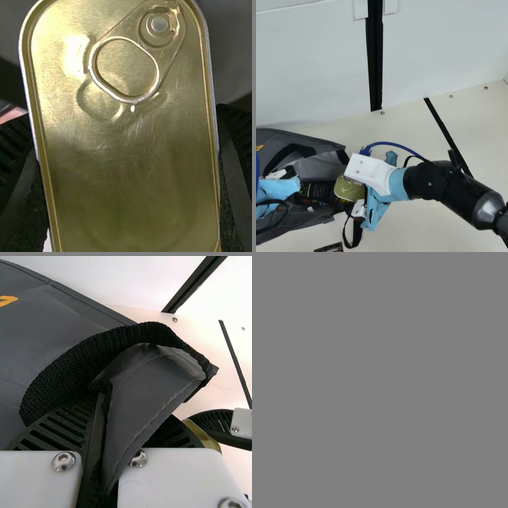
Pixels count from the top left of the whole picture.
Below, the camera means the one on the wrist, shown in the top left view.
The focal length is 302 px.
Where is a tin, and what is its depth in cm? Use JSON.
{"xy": [128, 170], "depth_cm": 8.9}
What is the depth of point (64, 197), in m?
0.088
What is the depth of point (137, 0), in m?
0.086
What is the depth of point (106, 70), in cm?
8.7
